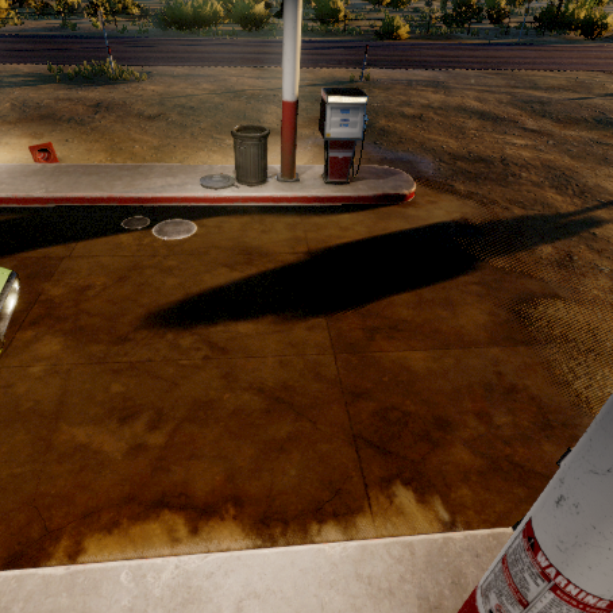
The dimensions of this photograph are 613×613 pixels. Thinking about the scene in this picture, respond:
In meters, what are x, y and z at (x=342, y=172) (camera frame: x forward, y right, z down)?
(7.88, 0.64, -2.46)

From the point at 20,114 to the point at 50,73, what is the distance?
4.83 m

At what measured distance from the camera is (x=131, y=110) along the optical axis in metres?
11.5

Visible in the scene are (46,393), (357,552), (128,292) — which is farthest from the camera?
(128,292)

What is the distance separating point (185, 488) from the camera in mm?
3398

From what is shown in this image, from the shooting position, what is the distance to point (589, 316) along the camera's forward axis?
5487mm

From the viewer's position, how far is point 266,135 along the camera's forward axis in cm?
729

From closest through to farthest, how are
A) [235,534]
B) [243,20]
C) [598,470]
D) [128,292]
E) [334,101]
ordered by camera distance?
[598,470], [235,534], [128,292], [334,101], [243,20]

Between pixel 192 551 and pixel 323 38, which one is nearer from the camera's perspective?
pixel 192 551

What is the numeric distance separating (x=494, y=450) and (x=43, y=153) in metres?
9.64

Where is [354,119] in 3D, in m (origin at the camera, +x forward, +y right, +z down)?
(7.27, 0.80, -3.16)

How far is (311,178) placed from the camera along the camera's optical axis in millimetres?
8138

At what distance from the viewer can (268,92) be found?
43.7 ft

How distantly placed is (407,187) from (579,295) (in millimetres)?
3493

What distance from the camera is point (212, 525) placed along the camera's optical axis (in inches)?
125

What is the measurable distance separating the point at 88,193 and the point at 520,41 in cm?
2856

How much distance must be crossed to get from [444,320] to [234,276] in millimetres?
2752

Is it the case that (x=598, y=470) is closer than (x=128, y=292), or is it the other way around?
(x=598, y=470)

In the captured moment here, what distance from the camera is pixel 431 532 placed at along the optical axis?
3.25 metres

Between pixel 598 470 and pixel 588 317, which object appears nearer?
pixel 598 470

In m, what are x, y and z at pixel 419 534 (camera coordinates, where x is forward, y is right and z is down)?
(3.23, 0.82, 1.67)

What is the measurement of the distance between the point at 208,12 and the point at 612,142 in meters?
22.6

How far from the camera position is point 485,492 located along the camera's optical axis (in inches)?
139
